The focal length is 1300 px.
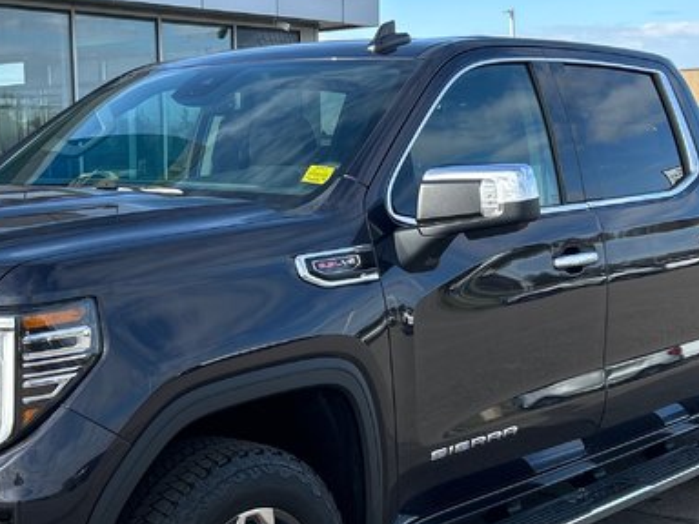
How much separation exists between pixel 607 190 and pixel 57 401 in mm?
2590

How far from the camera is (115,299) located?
292 cm

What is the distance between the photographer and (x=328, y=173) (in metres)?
3.78

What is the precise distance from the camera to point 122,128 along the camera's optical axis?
4.53 m

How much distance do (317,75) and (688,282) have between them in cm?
175

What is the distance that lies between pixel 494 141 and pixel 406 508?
49.6 inches

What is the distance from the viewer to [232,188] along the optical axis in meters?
3.88

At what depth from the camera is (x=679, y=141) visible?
5377 millimetres

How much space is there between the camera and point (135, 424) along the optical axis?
289cm

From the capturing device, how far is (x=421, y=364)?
147 inches

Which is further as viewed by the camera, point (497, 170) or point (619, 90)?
point (619, 90)

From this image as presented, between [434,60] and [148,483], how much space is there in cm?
176

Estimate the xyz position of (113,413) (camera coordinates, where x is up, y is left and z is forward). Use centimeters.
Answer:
(-34, 52, 284)

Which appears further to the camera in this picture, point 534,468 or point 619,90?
point 619,90

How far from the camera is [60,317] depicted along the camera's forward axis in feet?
9.20

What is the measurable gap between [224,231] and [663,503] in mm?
3465

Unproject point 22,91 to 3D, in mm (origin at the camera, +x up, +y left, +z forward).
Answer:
(1984, 3798, 14917)

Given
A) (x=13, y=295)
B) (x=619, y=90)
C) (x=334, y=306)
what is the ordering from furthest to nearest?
(x=619, y=90) > (x=334, y=306) > (x=13, y=295)

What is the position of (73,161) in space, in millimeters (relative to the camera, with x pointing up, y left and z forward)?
(353, 961, 4484)

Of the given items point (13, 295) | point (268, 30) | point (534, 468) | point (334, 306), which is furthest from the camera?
point (268, 30)

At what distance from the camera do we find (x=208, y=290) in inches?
123

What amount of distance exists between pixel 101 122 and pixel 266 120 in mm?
826
